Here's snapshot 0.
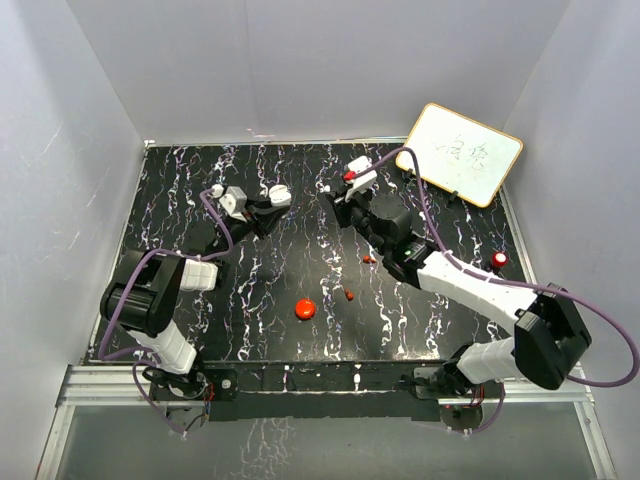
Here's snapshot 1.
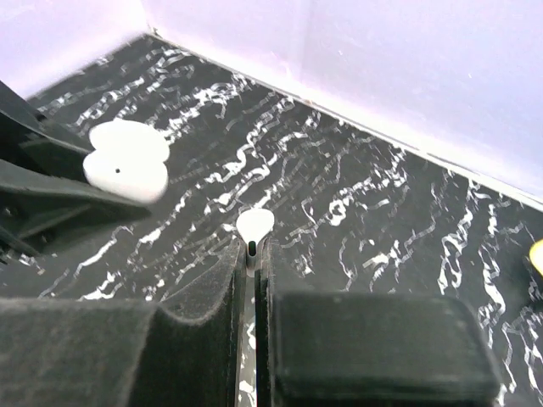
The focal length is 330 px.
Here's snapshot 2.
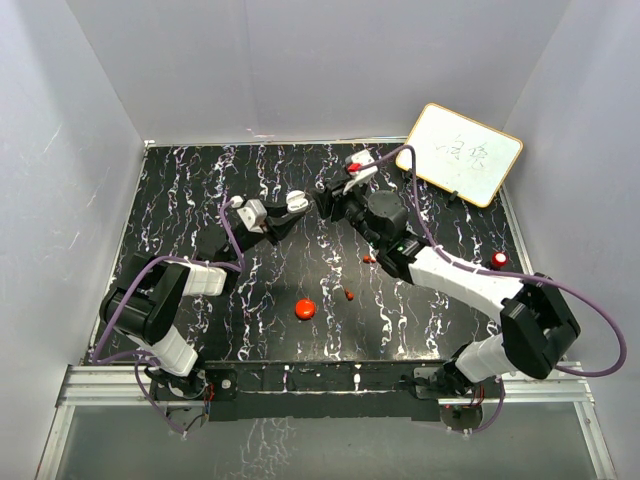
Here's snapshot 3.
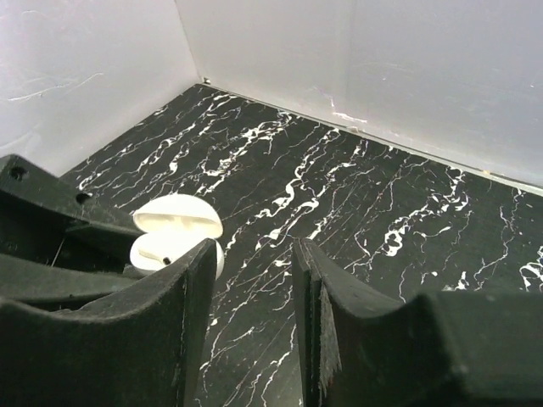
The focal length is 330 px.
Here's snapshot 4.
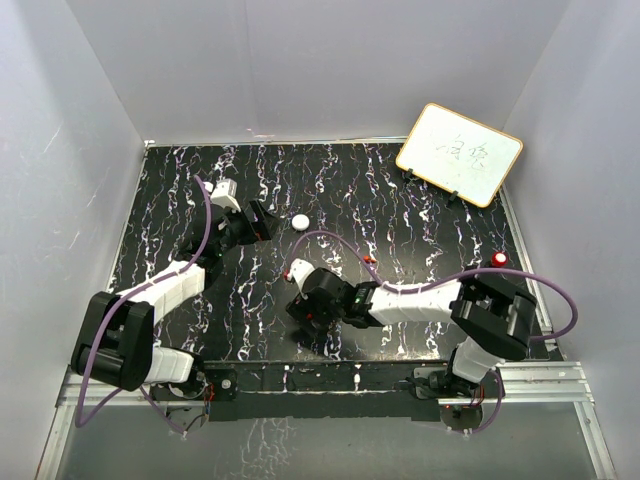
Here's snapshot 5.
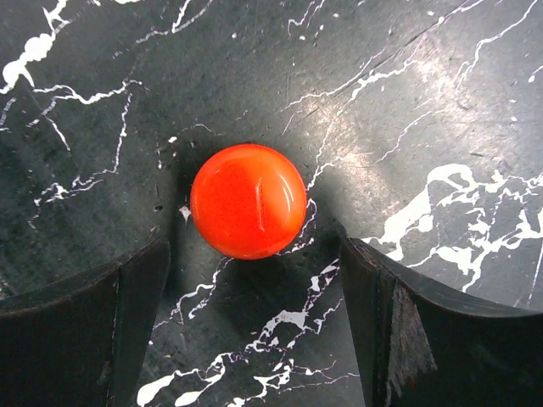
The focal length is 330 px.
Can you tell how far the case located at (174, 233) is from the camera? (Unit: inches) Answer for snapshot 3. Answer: About 7.0 in
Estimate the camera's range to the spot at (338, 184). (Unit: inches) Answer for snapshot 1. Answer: About 19.7 in
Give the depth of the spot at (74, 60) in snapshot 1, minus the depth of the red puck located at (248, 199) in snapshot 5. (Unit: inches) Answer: 20.1 in
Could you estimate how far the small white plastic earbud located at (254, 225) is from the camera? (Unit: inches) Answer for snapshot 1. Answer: About 5.7 in
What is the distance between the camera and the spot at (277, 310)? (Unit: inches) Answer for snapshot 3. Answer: About 15.7 in
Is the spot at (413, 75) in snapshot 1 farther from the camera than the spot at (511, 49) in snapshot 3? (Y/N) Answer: Y
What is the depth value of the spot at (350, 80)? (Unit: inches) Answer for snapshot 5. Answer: About 5.7 in
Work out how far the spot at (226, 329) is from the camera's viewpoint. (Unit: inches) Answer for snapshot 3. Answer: About 15.4 in
